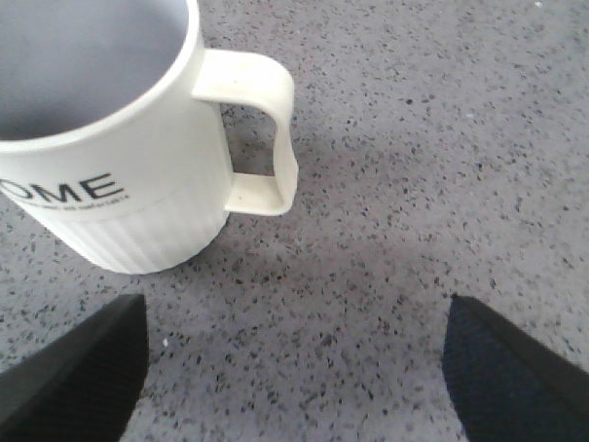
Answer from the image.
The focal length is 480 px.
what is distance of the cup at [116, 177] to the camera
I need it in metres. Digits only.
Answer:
0.134
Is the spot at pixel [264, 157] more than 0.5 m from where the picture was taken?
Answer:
no
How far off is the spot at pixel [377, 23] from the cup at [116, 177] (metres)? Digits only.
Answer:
0.192
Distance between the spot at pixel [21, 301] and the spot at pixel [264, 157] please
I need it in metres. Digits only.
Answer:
0.122
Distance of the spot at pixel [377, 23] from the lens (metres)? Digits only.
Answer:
0.268
